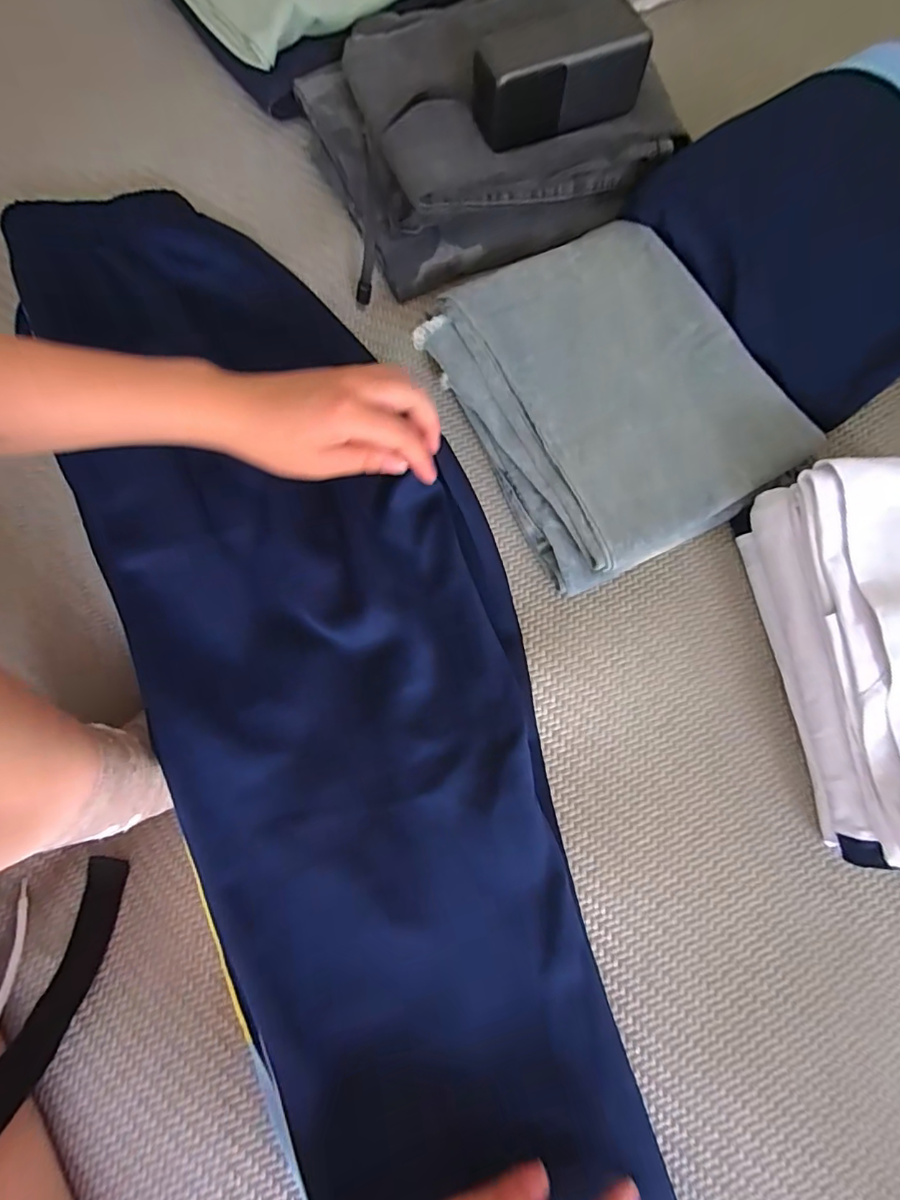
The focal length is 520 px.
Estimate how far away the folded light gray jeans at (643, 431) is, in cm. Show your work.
Endpoints: (537, 255), (698, 536)
Actual size: about 25.9 cm
Apparent size = sqrt((698 - 537)^2 + (536 - 255)^2) = 324 px
Depth = focal length * actual size / apparent size = 520 * 25.9 / 324 = 41.6 cm
